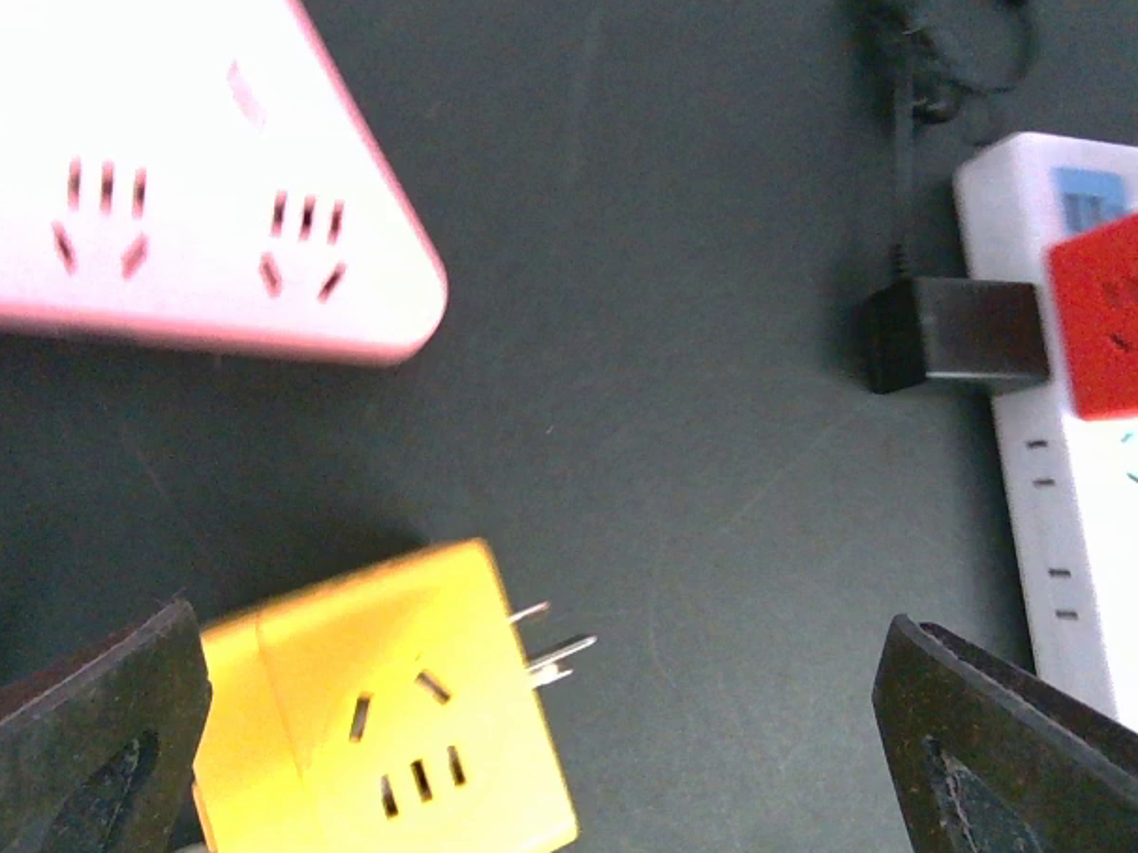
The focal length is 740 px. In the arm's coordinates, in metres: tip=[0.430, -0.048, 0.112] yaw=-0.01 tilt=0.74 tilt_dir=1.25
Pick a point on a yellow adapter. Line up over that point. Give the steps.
Yellow adapter: at (376, 722)
Spot straight below the gripper: (478, 642)
Error right in the picture ≈ -0.018 m
Error up in the picture ≈ -0.013 m
Picture right, in the arm's axes = (cos(yaw), sin(yaw)) = (cos(-0.01), sin(-0.01)) = (1.000, -0.010)
Picture up, in the arm's axes = (-sin(yaw), cos(yaw)) = (0.010, 1.000)
Move = error right × picture right + error up × picture up = -0.018 × (1.000, -0.010) + (-0.013) × (0.010, 1.000) = (-0.018, -0.013) m
Goal = tip + move = (0.430, -0.048) + (-0.018, -0.013) = (0.412, -0.061) m
Distance to move = √((-0.018)² + (-0.013)²) = 0.022 m
Lined up before the move (within 0.02 m)? 0.022 ≥ 0.02, so no
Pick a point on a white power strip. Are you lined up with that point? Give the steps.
White power strip: at (1035, 194)
Spot straight below the gripper: (478, 642)
Error right in the picture ≈ 0.194 m
Error up in the picture ≈ 0.142 m
Picture right, in the arm's axes = (cos(yaw), sin(yaw)) = (cos(-0.01), sin(-0.01)) = (1.000, -0.010)
Picture up, in the arm's axes = (-sin(yaw), cos(yaw)) = (0.010, 1.000)
Move = error right × picture right + error up × picture up = 0.194 × (1.000, -0.010) + 0.142 × (0.010, 1.000) = (0.195, 0.140) m
Goal = tip + move = (0.430, -0.048) + (0.195, 0.140) = (0.625, 0.092) m
Distance to move = √(0.195² + 0.140²) = 0.240 m
Lined up (within 0.02 m)? 0.240 ≥ 0.02, so no
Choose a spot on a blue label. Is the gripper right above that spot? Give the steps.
Blue label: at (1090, 194)
Spot straight below the gripper: (478, 642)
Error right in the picture ≈ 0.216 m
Error up in the picture ≈ 0.144 m
Picture right, in the arm's axes = (cos(yaw), sin(yaw)) = (cos(-0.01), sin(-0.01)) = (1.000, -0.010)
Picture up, in the arm's axes = (-sin(yaw), cos(yaw)) = (0.010, 1.000)
Move = error right × picture right + error up × picture up = 0.216 × (1.000, -0.010) + 0.144 × (0.010, 1.000) = (0.217, 0.142) m
Goal = tip + move = (0.430, -0.048) + (0.217, 0.142) = (0.647, 0.094) m
Distance to move = √(0.217² + 0.142²) = 0.259 m
Lined up (within 0.02 m)? 0.259 ≥ 0.02, so no
